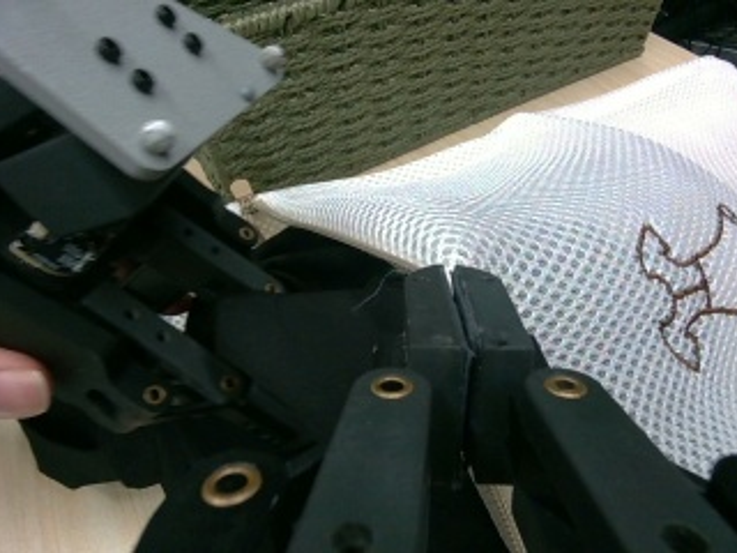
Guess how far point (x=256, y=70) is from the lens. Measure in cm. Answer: 12.5 cm
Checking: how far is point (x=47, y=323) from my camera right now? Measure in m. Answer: 0.122 m
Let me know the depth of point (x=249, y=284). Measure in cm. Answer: 16.7 cm
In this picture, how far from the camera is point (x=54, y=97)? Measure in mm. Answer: 86 mm
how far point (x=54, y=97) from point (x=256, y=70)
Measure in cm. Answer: 5.1 cm
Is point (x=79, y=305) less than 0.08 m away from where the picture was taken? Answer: no
